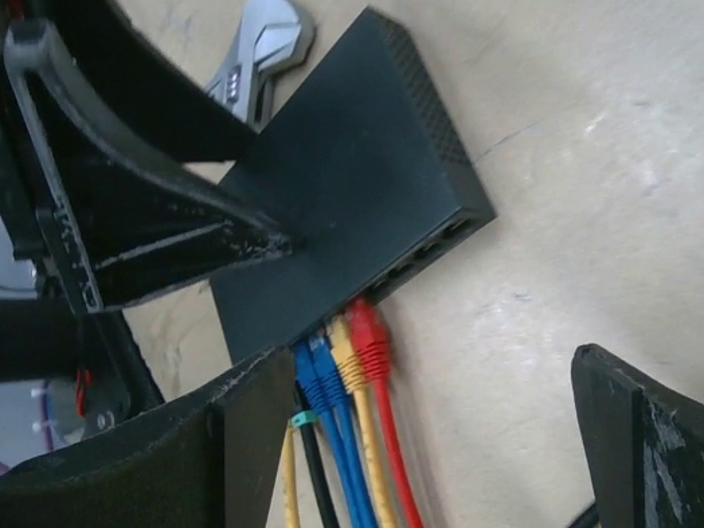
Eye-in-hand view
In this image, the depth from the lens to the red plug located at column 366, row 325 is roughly 25 cm.
